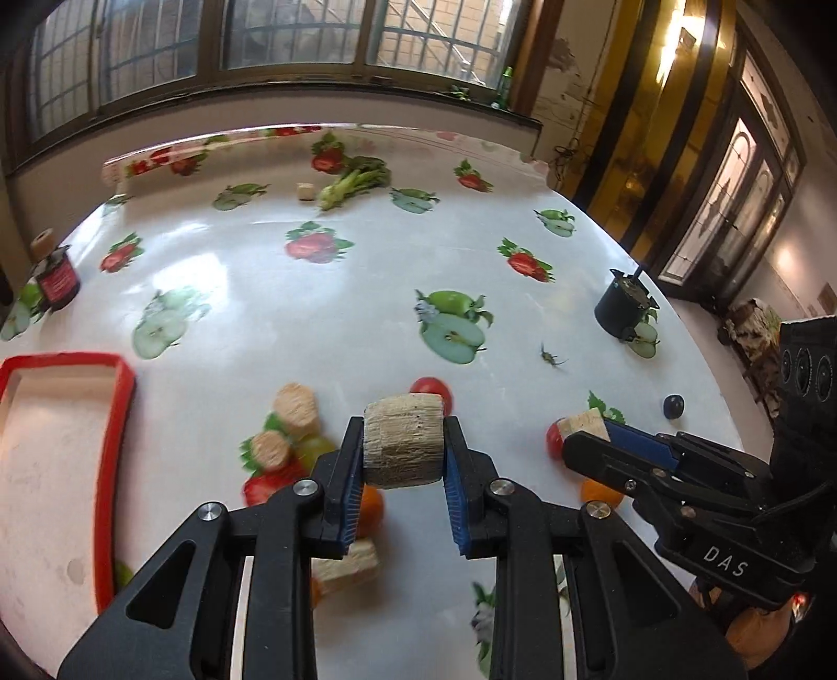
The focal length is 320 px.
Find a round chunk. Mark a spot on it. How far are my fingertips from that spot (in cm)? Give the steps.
Where the fingertips would meet: pixel (401, 427), depth ~ 13.1 cm
Round chunk: pixel (404, 445), depth ~ 10.1 cm
Ahead = object depth - fingertip depth = 10.1 - 13.1 = -3.0 cm
Right of the fingertips ~ 0.1 cm
Down from the fingertips ~ -0.2 cm
Distance = sqrt(ahead**2 + right**2 + down**2) = sqrt((-3.0)**2 + 0.1**2 + (-0.2)**2) = 3.0 cm
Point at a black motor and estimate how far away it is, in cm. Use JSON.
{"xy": [620, 309], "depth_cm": 30.5}
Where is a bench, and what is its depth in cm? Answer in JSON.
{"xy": [325, 293], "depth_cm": 28.8}
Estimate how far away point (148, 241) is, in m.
0.305
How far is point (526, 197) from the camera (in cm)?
55.8
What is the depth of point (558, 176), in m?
1.238
